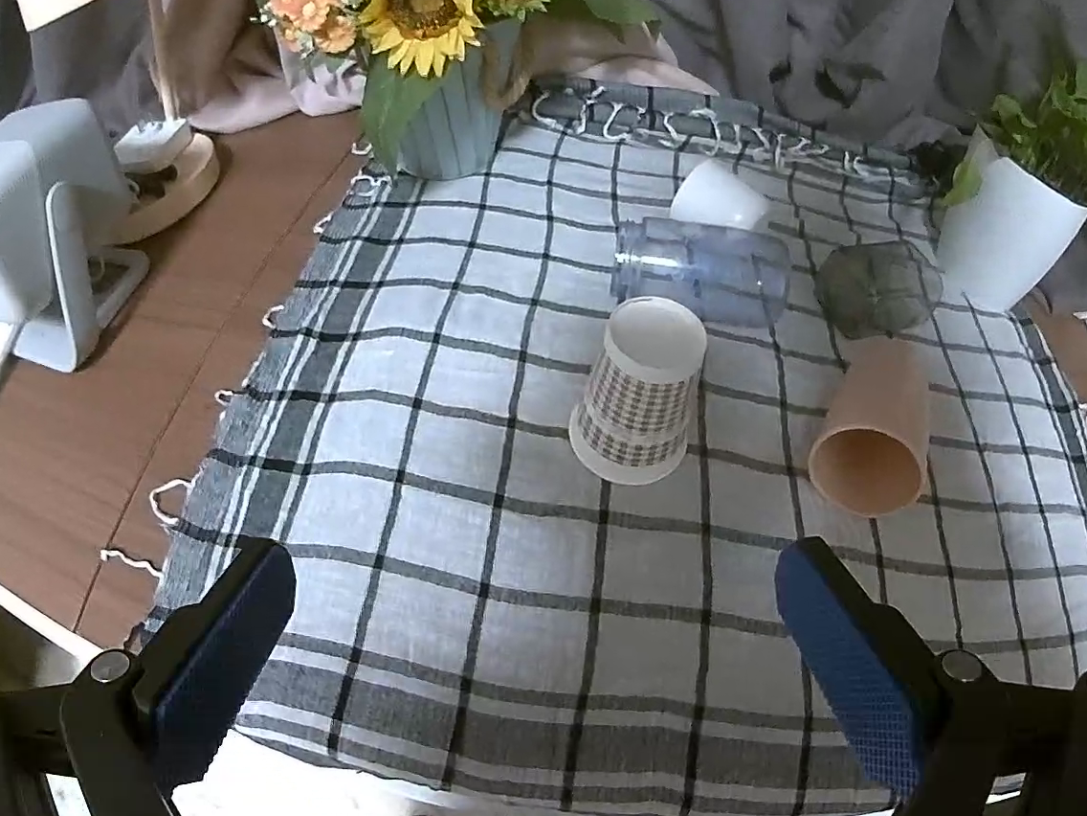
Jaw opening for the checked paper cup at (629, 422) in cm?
The true width of the checked paper cup at (629, 422) is 5.5 centimeters.
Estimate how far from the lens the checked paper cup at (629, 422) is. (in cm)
Measured from the camera, the checked paper cup at (629, 422) is 30.3 centimeters away.
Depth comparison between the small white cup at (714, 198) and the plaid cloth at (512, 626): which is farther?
Measured from the camera, the farther of the small white cup at (714, 198) and the plaid cloth at (512, 626) is the small white cup.
